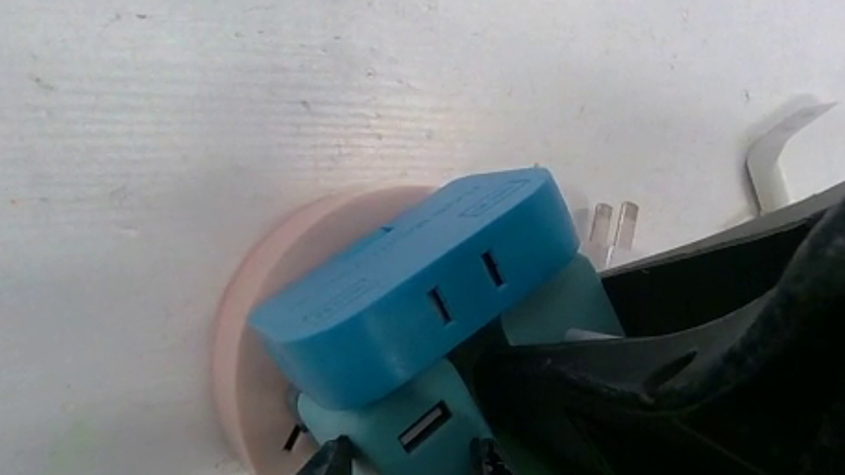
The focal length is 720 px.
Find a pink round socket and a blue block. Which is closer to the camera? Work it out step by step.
Pink round socket: pixel (248, 381), depth ≈ 18.9 cm
Blue block: pixel (352, 331), depth ≈ 12.3 cm
Compare the depths: 12.3 < 18.9
Closer to the camera: blue block
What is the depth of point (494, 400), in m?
0.15
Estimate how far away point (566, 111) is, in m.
0.23
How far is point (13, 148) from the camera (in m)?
0.17
